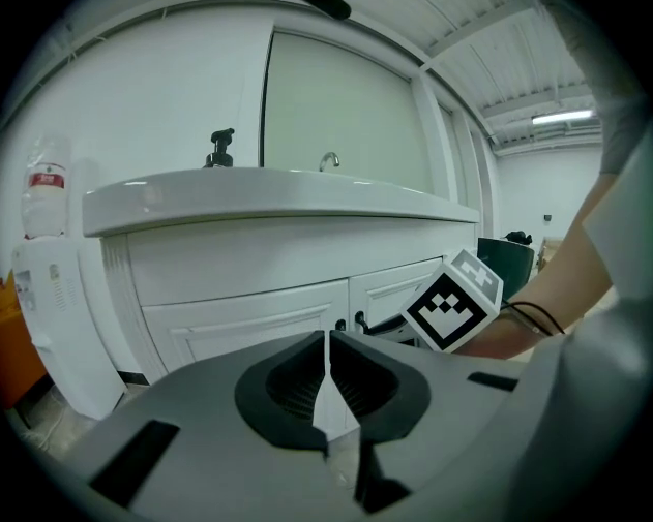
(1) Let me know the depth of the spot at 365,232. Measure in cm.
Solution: 23.5
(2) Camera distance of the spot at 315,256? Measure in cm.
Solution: 20.6
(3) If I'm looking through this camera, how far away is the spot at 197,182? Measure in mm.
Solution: 113
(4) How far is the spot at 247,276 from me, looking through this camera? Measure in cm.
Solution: 17.4
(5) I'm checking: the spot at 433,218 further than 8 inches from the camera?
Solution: Yes.
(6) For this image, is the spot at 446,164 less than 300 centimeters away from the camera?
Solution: Yes.
